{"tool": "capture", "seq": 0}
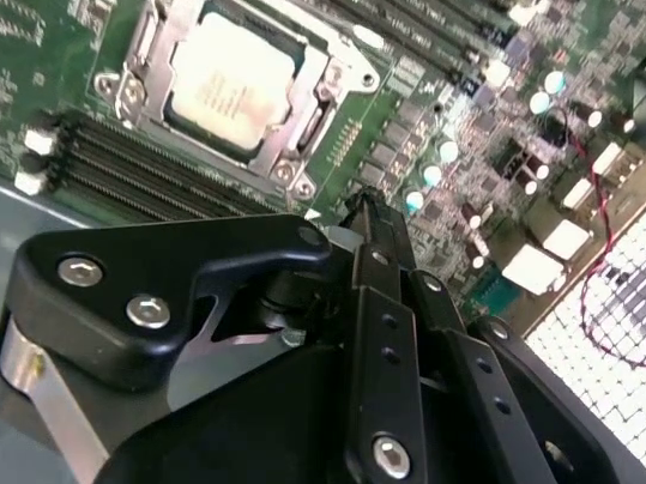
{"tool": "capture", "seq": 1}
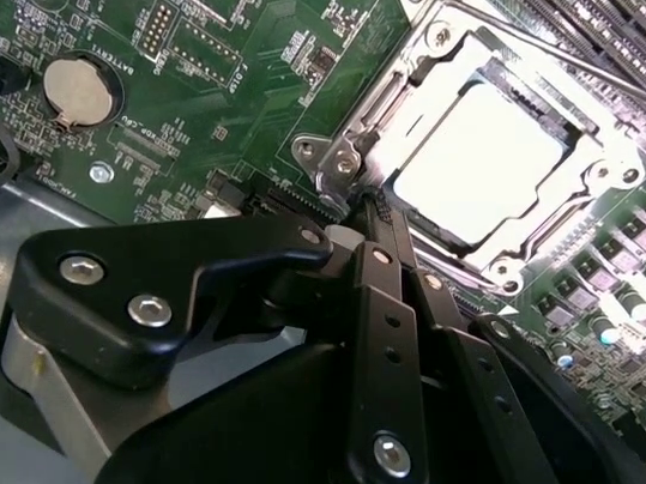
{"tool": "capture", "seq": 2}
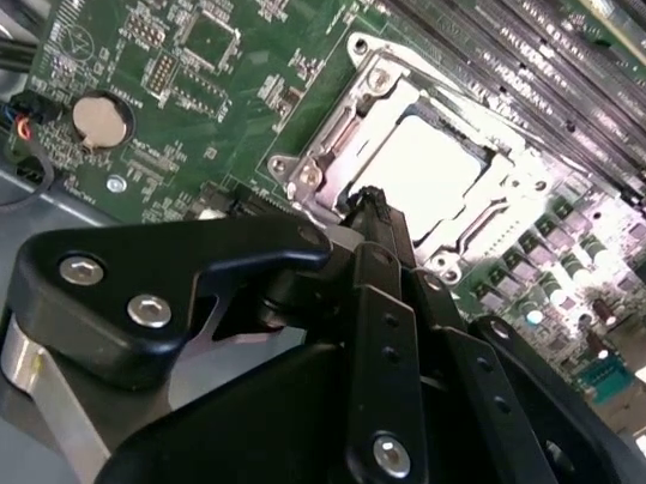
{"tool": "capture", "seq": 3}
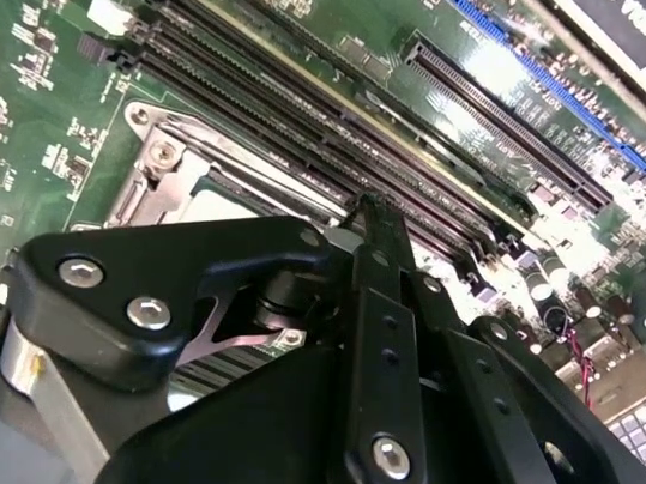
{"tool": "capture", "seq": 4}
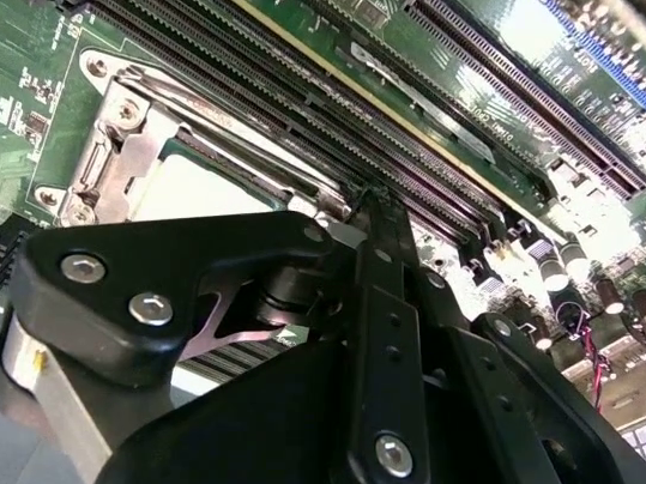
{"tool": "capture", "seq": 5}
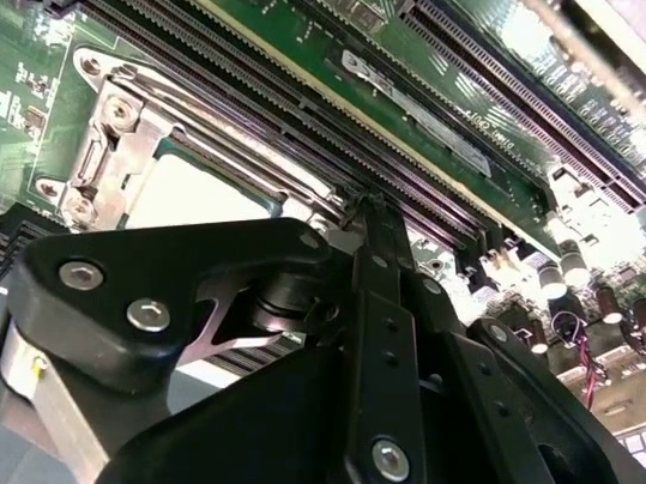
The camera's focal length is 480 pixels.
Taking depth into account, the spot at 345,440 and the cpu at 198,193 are 11cm apart.
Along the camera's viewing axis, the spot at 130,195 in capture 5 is 16cm out.
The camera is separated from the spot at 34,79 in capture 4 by 14cm.
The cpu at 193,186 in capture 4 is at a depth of 15cm.
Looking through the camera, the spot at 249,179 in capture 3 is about 17cm away.
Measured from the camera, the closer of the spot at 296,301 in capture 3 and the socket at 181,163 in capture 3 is the spot at 296,301 in capture 3.
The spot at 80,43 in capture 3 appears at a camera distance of 13cm.
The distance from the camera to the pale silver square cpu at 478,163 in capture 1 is 15cm.
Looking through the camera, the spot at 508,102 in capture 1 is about 14cm away.
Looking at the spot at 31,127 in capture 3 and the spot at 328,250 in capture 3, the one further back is the spot at 31,127 in capture 3.
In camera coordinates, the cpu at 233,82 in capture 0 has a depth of 19cm.
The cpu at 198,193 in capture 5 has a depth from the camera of 15cm.
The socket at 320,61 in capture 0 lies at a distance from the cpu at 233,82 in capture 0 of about 4cm.
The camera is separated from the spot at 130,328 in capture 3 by 7cm.
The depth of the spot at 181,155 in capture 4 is 15cm.
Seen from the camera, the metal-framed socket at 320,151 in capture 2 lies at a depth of 19cm.
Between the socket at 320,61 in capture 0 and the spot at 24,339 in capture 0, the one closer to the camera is the spot at 24,339 in capture 0.
